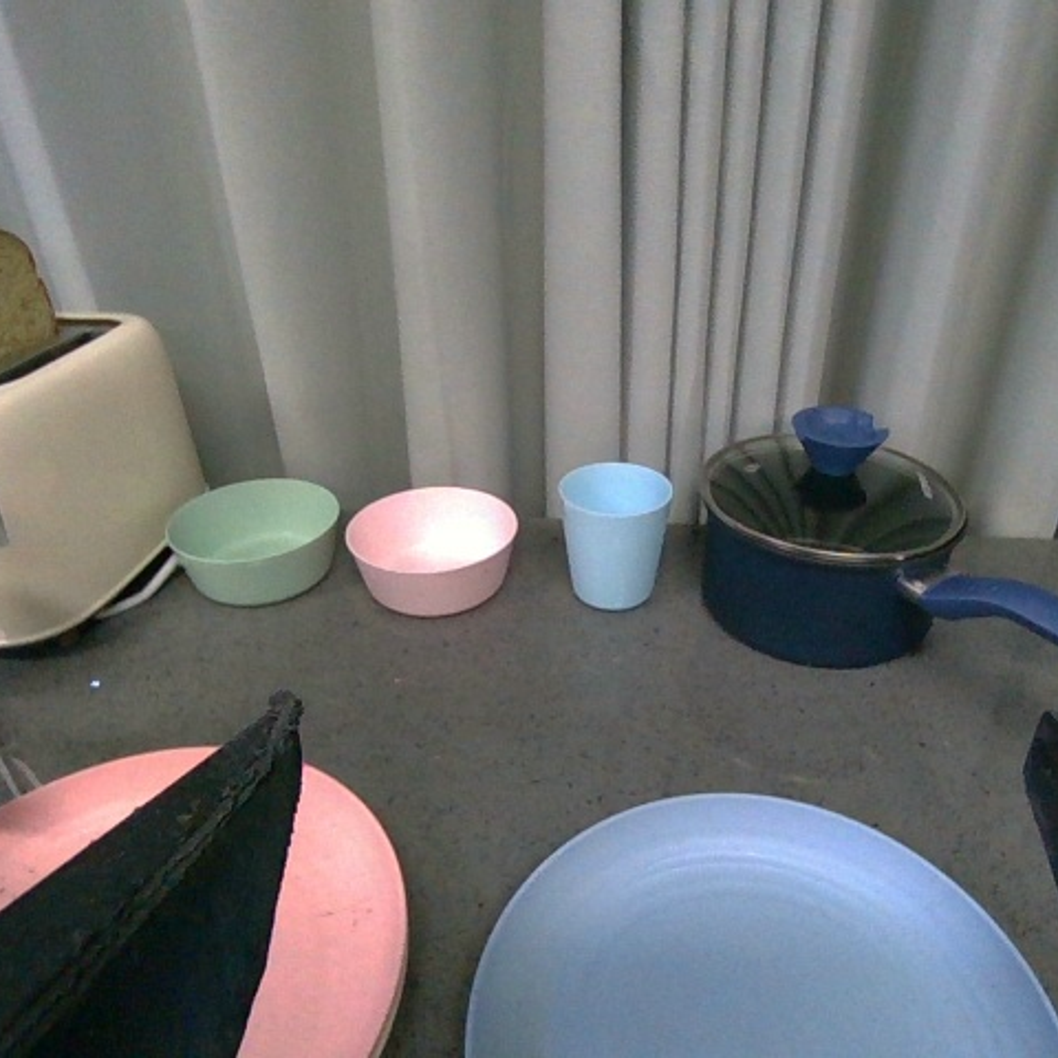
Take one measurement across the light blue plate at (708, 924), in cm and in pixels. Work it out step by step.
Physical span: about 20.6 cm
Edges: (497, 925), (997, 925)
Span in the image = 997 - 497 = 500 px
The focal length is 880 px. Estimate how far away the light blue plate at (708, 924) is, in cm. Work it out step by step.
Depth = focal length * physical span / span in the image = 880 * 20.6 / 500 = 36.3 cm
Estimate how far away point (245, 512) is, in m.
0.661
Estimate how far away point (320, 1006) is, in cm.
34.0
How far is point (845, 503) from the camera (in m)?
0.551
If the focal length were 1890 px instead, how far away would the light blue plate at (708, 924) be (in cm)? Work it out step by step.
Depth = focal length * physical span / span in the image = 1890 * 20.6 / 500 = 77.9 cm
